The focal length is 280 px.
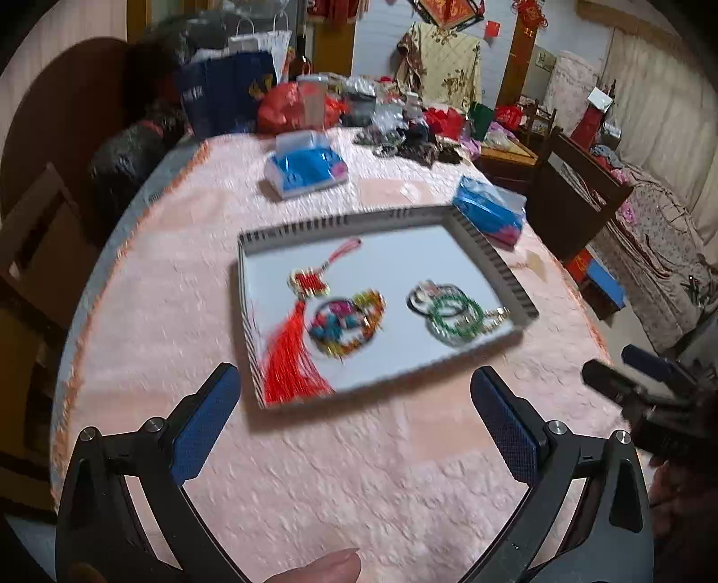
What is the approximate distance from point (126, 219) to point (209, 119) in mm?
410

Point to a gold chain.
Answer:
(496, 318)

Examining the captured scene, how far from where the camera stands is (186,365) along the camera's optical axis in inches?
10.02

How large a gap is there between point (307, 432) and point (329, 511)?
0.256 feet

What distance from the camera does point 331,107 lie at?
1.957 feet

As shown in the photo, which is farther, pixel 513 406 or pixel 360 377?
pixel 360 377

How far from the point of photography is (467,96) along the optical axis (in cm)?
224.8

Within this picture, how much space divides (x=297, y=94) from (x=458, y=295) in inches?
23.22

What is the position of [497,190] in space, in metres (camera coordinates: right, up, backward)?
(0.237, 0.173, -0.395)

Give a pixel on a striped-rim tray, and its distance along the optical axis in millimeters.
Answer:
(489, 264), 362 millimeters

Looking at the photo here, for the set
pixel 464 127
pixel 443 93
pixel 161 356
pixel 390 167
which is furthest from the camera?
pixel 443 93

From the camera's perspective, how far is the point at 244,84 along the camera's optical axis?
567 mm

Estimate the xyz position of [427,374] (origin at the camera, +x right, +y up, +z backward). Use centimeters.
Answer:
(7.6, -8.5, -27.5)

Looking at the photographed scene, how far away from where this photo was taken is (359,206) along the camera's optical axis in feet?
1.46

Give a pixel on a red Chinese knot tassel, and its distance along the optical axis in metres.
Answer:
[292, 350], 0.275 metres

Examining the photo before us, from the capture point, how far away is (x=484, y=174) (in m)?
1.75

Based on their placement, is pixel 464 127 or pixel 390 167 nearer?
pixel 390 167

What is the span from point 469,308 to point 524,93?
12.365ft

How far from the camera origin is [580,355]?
295mm

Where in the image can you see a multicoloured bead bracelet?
(348, 324)

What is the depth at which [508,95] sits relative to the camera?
233.3 centimetres
